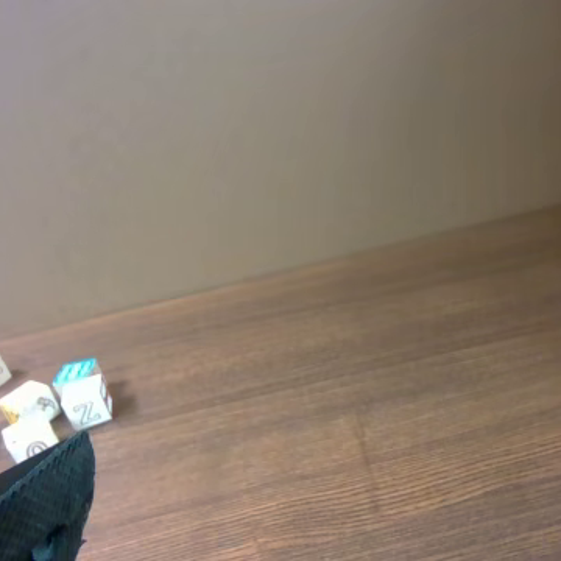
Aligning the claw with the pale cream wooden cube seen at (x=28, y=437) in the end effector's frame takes 23.5 cm left and 19.5 cm down.
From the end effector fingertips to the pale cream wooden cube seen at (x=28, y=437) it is 37.7 cm.
